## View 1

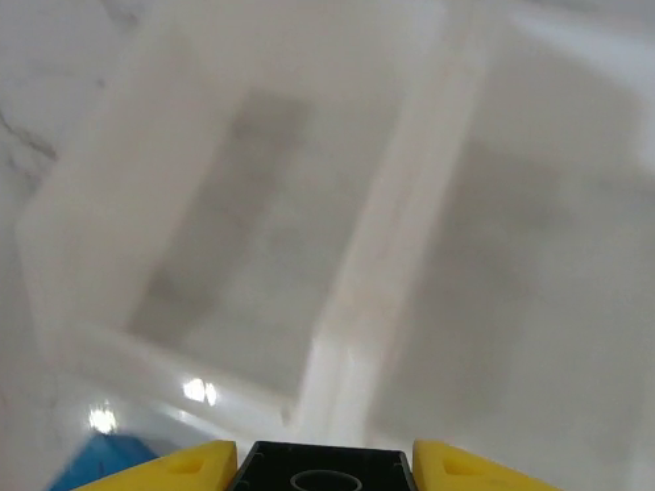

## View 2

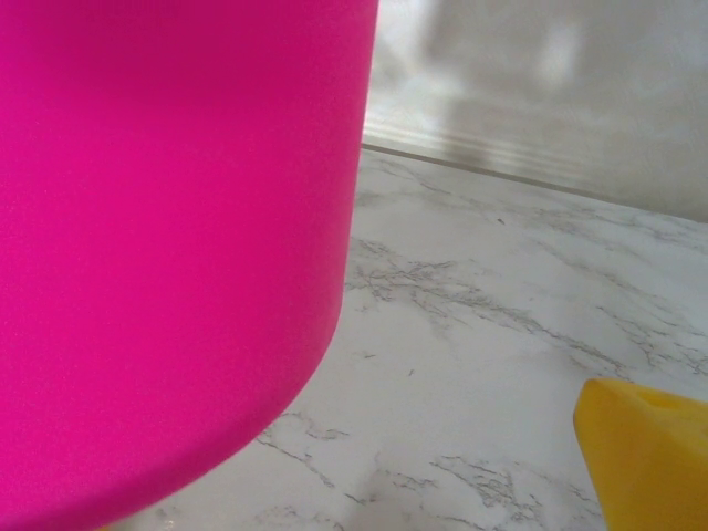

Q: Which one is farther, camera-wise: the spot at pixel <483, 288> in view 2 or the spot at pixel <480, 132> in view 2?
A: The spot at pixel <480, 132> in view 2.
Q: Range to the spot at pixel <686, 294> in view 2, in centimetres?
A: Roughly 33.6 cm.
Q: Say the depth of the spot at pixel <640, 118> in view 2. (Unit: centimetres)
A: Roughly 41.6 cm.
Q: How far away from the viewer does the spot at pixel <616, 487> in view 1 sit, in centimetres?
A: Roughly 19.3 cm.
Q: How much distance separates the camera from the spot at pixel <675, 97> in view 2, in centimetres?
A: Roughly 40.0 cm.
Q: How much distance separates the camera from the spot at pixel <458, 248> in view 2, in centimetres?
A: Roughly 34.1 cm.
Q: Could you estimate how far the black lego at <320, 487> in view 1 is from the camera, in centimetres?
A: Roughly 8.3 cm.
